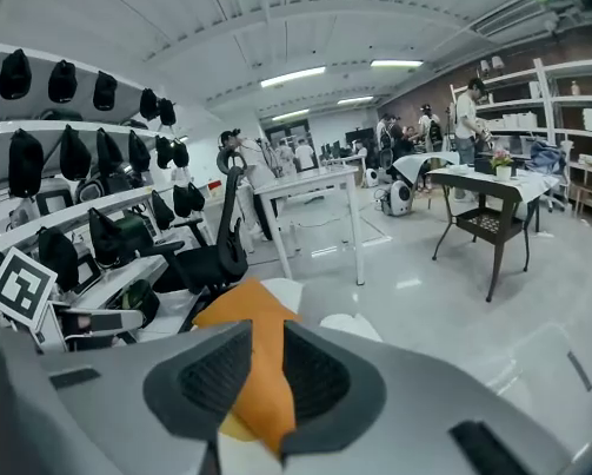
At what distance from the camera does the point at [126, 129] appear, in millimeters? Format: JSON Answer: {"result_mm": 711}
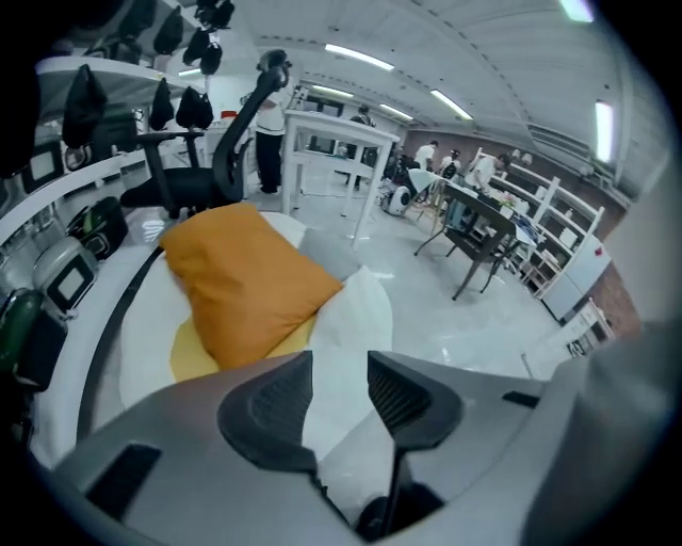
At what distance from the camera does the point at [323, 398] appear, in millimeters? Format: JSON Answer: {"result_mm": 301}
